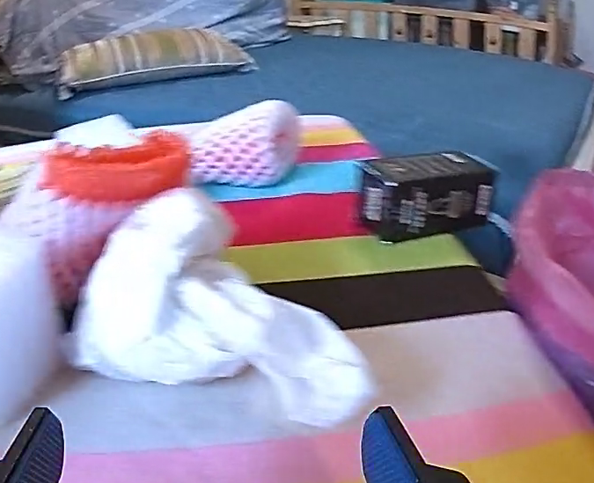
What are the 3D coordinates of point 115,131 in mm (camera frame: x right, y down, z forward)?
(-121, -77, 350)

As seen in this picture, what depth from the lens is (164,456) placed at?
17.7 cm

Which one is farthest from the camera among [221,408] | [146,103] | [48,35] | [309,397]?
[48,35]

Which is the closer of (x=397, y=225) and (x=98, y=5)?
(x=397, y=225)

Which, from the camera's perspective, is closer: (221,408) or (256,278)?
(221,408)

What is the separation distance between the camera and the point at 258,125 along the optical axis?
367mm

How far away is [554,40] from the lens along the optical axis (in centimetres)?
272.7

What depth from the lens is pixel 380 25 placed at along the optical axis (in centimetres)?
331.1

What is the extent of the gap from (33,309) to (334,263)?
0.163 meters

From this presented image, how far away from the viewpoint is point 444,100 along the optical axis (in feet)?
3.990

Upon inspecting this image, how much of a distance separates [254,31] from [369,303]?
2145 mm

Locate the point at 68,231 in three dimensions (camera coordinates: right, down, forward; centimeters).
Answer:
(-8.8, -0.5, 19.6)

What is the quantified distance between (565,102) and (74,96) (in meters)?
1.370

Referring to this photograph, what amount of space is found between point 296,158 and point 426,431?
0.283 m

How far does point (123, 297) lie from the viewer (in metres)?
0.182

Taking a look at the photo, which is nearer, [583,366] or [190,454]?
[190,454]

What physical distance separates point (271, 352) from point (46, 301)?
92 millimetres

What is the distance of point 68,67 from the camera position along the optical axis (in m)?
1.383

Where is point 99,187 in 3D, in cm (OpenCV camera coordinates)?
(-7.3, -2.1, 19.3)

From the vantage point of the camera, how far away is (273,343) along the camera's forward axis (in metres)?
0.171

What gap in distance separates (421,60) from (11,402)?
5.822 feet

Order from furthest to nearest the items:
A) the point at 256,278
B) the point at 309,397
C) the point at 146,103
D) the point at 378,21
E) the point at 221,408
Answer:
the point at 378,21
the point at 146,103
the point at 256,278
the point at 221,408
the point at 309,397

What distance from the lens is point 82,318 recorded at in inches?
7.87
